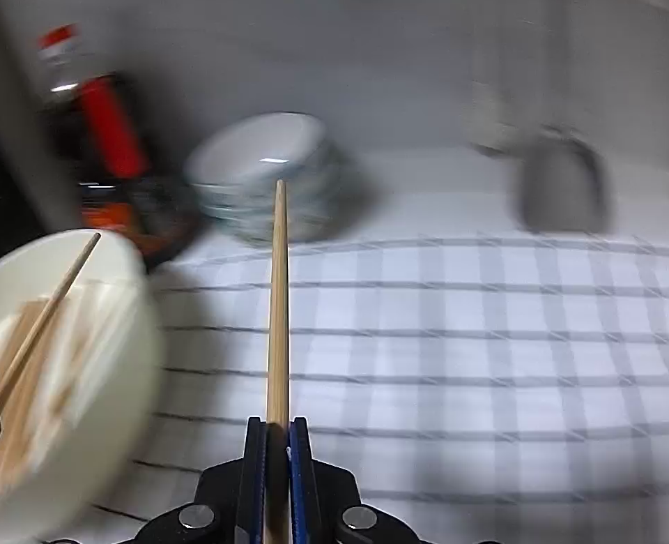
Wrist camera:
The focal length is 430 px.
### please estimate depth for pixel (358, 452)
23.8 centimetres.

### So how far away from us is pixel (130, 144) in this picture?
33.7 centimetres.

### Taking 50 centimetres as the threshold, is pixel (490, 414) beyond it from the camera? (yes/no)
No.

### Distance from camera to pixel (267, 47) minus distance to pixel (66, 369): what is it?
7.7 centimetres.

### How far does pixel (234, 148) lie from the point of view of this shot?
38.0 centimetres.

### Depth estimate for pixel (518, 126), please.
38.4 centimetres.

